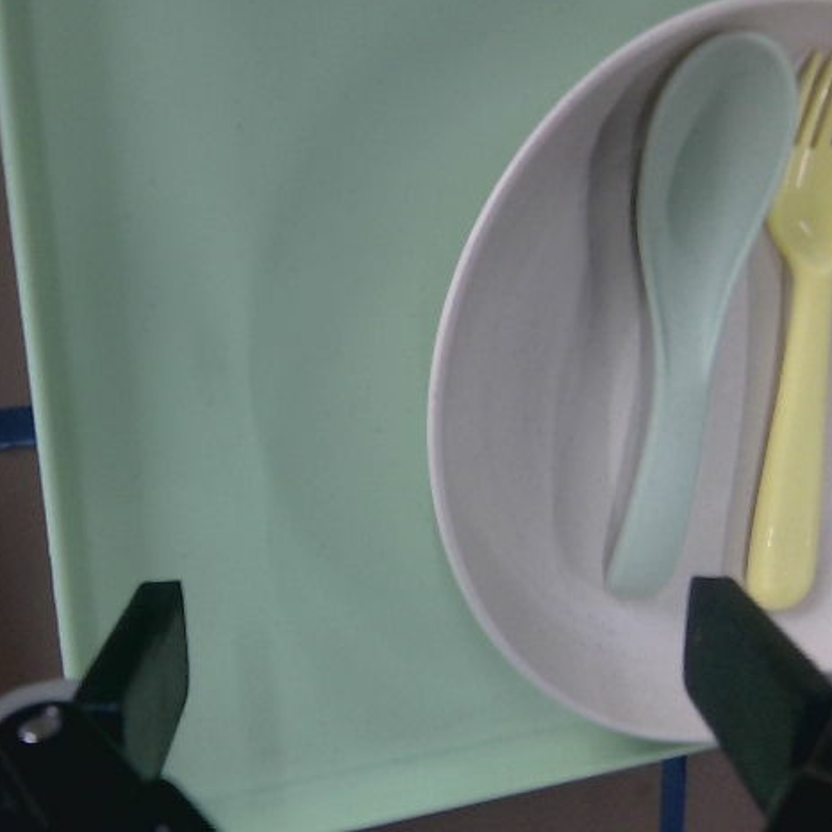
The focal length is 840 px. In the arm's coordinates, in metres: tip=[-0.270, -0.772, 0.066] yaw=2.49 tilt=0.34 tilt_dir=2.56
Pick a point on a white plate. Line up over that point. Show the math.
White plate: pixel (540, 377)
Where the gripper would land: (343, 509)
Offset right in the picture ≈ 0.052 m
Offset up in the picture ≈ 0.032 m
Picture right, in the arm's axes = (cos(yaw), sin(yaw)) = (cos(2.49), sin(2.49)) = (-0.795, 0.606)
Picture up, in the arm's axes = (-sin(yaw), cos(yaw)) = (-0.606, -0.795)
Move = offset right × picture right + offset up × picture up = 0.052 × (-0.795, 0.606) + 0.032 × (-0.606, -0.795) = (-0.061, 0.006) m
New position = tip + move = (-0.270, -0.772) + (-0.061, 0.006) = (-0.331, -0.766) m
Distance to move = √((-0.061)² + 0.006²) = 0.061 m
Lined up before moving (within 0.02 m)? 0.061 ≥ 0.02, so no
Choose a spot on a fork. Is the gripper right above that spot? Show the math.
Fork: pixel (813, 202)
Where the gripper would land: (343, 509)
Offset right in the picture ≈ 0.129 m
Offset up in the picture ≈ 0.077 m
Picture right, in the arm's axes = (cos(yaw), sin(yaw)) = (cos(2.49), sin(2.49)) = (-0.795, 0.606)
Picture up, in the arm's axes = (-sin(yaw), cos(yaw)) = (-0.606, -0.795)
Move = offset right × picture right + offset up × picture up = 0.129 × (-0.795, 0.606) + 0.077 × (-0.606, -0.795) = (-0.149, 0.017) m
New position = tip + move = (-0.270, -0.772) + (-0.149, 0.017) = (-0.419, -0.755) m
Distance to move = √((-0.149)² + 0.017²) = 0.150 m
Lined up (within 0.02 m)? 0.150 ≥ 0.02, so no
